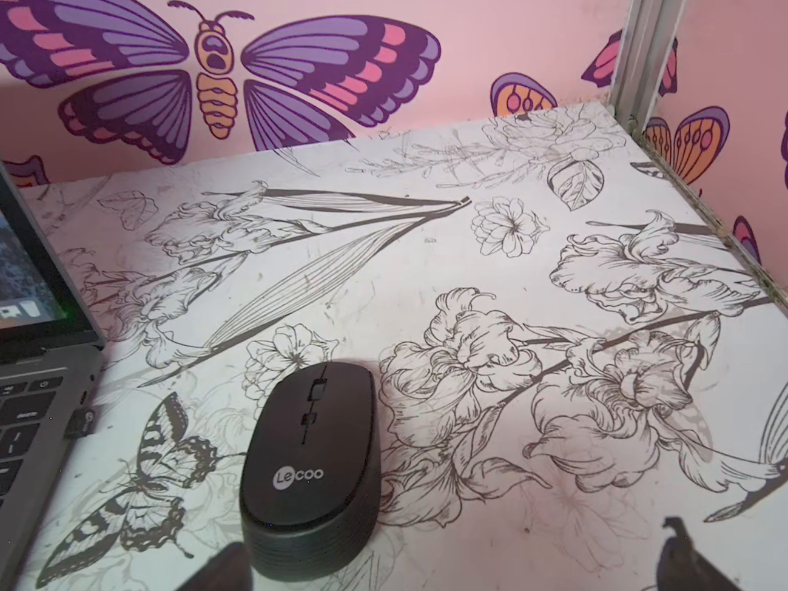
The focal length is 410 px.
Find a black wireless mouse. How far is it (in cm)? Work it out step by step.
Location: (310, 482)
Opposite edges: (309, 366), (309, 579)
Apparent size = 579 - 366 = 213 px
Physical size: about 9.3 cm
Depth = focal length * physical size / apparent size = 410 * 9.3 / 213 = 17.9 cm
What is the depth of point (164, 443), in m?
0.21
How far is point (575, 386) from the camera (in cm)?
22.0
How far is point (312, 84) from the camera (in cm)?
37.8
